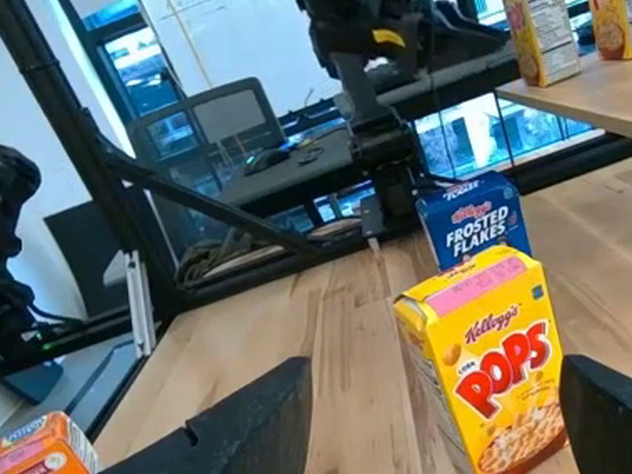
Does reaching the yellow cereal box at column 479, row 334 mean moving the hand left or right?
Right.
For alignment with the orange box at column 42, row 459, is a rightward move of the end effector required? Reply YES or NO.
NO.
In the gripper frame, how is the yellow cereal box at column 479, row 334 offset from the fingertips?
1.3 inches right, 2.5 inches down, 6.0 inches forward.
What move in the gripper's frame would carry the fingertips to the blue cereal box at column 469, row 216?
1.9 inches right, 1.6 inches down, 12.4 inches forward.
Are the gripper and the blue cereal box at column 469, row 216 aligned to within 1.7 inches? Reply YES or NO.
NO.
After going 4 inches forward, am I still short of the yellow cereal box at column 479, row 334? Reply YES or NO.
YES.
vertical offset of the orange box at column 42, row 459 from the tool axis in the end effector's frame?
5.0 inches down.
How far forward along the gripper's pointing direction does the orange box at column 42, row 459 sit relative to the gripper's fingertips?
About 5.2 inches.
